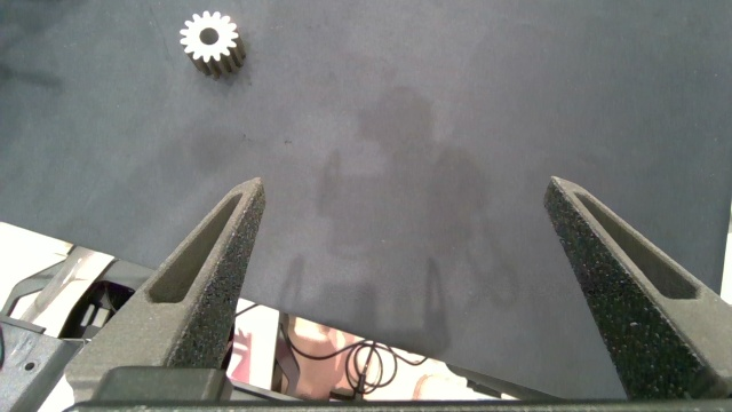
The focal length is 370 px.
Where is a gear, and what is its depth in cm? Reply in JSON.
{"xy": [212, 41], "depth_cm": 28.6}
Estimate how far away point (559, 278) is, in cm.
29.5
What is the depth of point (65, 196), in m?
0.27
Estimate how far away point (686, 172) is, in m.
0.32
